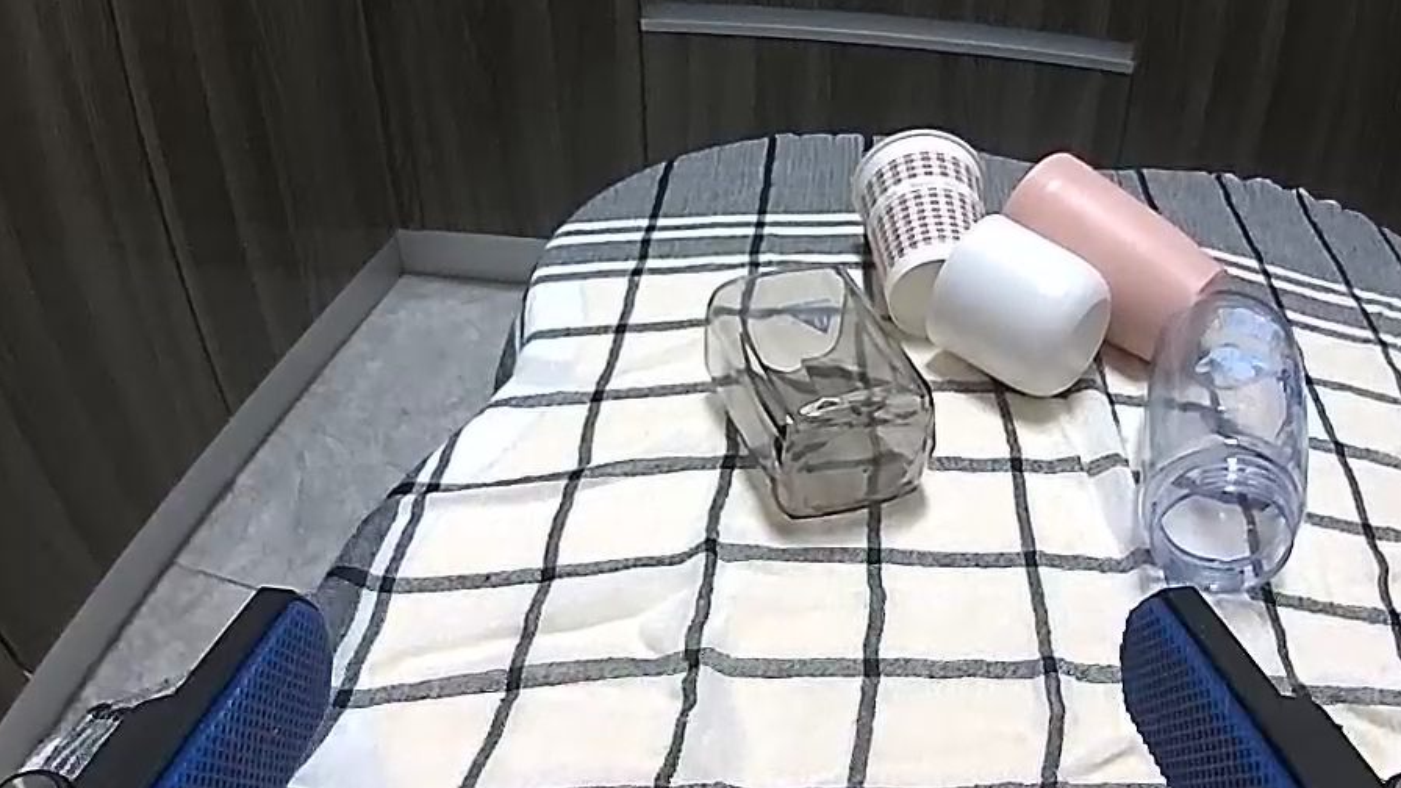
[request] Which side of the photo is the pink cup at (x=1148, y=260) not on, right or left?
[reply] Left
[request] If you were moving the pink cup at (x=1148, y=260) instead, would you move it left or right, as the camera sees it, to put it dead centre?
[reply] Left
